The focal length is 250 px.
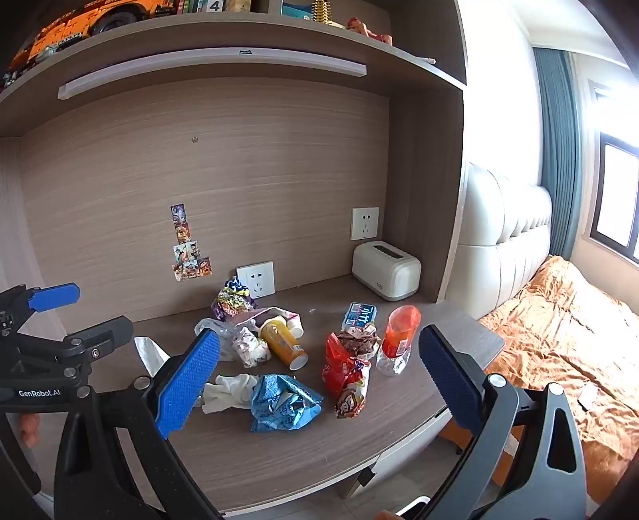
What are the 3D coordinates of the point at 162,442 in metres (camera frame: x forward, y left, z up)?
(0.042, 0.042, -0.048)

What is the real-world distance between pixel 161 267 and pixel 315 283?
37.5 centimetres

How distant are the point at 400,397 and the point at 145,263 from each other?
531 mm

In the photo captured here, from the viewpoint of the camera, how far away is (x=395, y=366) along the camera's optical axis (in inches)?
13.85

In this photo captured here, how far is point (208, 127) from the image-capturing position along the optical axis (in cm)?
37.9

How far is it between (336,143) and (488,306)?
30.67 inches

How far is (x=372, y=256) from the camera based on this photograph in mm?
586

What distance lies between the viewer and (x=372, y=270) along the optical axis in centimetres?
57.8

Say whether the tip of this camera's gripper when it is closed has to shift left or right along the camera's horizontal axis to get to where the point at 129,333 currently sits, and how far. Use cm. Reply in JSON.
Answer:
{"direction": "left", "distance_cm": 12.3}

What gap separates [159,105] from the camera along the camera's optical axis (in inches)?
12.29

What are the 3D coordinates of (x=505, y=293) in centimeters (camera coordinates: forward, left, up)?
(82.0, -79.8, -13.1)

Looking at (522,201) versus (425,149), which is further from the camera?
(522,201)

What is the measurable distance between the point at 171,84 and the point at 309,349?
56.2cm

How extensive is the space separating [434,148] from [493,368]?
70.6cm

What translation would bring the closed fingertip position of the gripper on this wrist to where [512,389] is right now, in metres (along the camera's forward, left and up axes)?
(-0.073, -0.066, -0.008)

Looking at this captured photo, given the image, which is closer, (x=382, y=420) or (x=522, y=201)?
(x=382, y=420)

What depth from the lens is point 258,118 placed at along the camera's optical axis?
16.38 inches

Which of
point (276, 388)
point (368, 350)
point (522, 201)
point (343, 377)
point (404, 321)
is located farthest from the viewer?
point (522, 201)

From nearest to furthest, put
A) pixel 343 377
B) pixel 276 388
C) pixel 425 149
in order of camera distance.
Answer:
pixel 276 388
pixel 343 377
pixel 425 149

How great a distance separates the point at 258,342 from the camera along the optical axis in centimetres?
37.5

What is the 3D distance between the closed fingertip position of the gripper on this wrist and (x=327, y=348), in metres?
0.228

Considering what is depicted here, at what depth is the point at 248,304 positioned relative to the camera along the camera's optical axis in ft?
1.610

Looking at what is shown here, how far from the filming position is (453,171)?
431 mm

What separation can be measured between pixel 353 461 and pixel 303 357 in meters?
0.182

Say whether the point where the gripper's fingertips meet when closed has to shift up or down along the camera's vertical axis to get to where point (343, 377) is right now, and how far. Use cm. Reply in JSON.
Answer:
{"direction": "down", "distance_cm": 11.1}

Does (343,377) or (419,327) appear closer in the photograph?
(343,377)

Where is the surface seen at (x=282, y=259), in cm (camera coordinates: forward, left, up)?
(56.5, 8.3, 0.9)
